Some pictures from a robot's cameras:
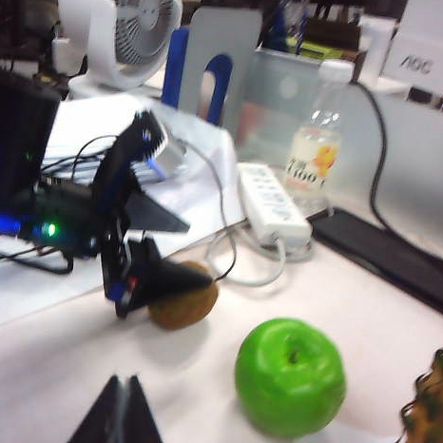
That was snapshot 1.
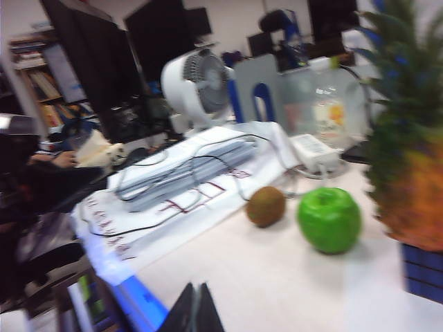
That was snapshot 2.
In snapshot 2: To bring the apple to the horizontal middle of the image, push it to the left.
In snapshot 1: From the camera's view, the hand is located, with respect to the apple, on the left.
